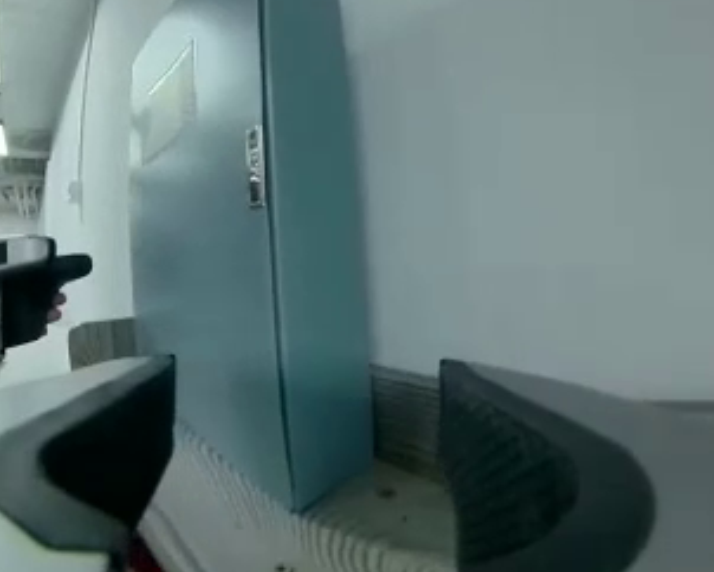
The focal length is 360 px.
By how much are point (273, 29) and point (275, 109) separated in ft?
0.126

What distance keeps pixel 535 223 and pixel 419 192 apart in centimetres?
6.5

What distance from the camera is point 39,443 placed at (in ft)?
0.140

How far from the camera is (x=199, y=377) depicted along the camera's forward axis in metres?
0.187

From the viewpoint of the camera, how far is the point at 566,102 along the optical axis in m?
0.143

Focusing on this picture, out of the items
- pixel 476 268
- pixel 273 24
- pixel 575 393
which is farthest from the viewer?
pixel 476 268

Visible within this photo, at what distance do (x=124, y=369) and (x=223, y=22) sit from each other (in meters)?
0.156

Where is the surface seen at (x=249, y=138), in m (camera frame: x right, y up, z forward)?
(-0.044, 0.061, 0.135)

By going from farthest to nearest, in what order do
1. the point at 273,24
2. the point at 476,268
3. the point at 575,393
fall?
1. the point at 476,268
2. the point at 273,24
3. the point at 575,393

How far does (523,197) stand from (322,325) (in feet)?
0.366

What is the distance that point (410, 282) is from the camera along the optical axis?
21.2cm

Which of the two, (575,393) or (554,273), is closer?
(575,393)

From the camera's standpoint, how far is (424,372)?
0.683ft

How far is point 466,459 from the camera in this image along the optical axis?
0.270 feet

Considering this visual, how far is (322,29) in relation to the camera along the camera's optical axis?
5.66 inches

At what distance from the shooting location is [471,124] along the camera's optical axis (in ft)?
0.568

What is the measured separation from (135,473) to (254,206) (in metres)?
0.103

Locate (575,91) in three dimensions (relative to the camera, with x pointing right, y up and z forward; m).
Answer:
(0.104, 0.082, 0.139)

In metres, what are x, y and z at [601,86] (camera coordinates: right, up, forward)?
(0.114, 0.080, 0.131)

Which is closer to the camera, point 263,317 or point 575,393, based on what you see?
point 575,393

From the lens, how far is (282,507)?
15.4 centimetres

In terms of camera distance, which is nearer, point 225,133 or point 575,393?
point 575,393

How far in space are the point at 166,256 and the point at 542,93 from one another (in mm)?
202
